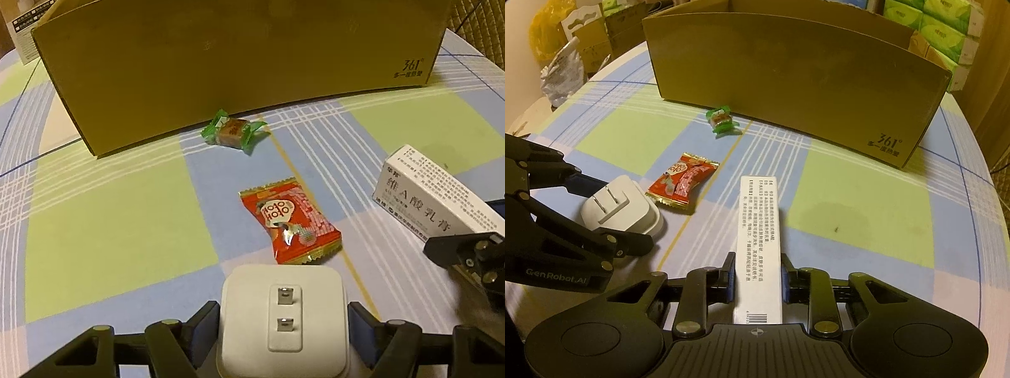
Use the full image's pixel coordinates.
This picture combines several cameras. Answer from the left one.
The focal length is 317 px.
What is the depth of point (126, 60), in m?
0.172
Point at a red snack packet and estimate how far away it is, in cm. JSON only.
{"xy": [291, 227], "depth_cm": 18.1}
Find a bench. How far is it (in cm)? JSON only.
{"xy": [115, 212], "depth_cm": 20.5}
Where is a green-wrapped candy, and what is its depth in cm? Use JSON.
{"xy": [232, 130], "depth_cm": 23.0}
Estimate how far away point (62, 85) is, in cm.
16.3
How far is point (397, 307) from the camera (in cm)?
17.3
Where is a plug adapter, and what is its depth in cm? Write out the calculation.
Position in the image: (283, 326)
Opposite edges: (219, 327), (347, 329)
Size in pixels = √((347 - 219)² + (329 - 327)²) = 128 px
True size ≈ 5.6 cm
Distance from the camera = focal length · true size / size in pixels = 317 · 5.6 / 128 = 13.9 cm
